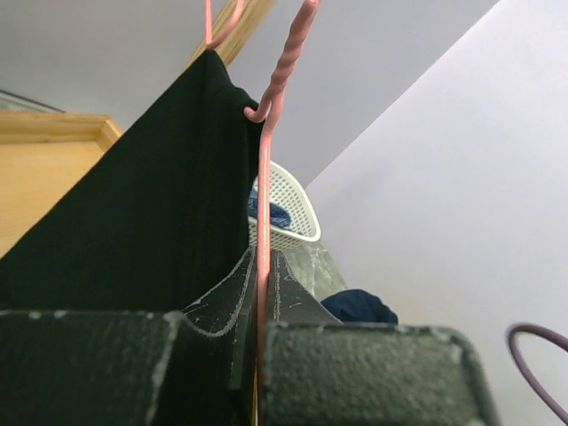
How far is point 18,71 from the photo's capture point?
552mm

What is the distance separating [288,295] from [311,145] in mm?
865

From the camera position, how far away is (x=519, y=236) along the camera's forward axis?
0.69 metres

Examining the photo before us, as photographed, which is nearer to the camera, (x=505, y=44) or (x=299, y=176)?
(x=505, y=44)

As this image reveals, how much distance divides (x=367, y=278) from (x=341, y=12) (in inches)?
23.69

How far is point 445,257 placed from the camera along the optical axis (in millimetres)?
769

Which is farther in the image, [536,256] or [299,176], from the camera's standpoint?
[299,176]

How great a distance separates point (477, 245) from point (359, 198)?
1.010 feet

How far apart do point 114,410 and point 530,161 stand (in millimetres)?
849

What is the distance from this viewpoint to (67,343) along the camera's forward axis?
3.2cm

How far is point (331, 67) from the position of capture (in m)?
0.76

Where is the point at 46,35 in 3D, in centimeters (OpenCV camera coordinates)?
(-36.4, -27.6, 52.9)

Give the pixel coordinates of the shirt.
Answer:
[142, 213]

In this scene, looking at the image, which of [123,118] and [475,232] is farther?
[475,232]

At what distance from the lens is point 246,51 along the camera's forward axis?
0.66m

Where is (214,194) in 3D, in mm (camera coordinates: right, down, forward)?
(-34, -10, 175)

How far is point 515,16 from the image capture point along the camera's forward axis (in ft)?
2.47

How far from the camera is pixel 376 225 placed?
88.8 cm
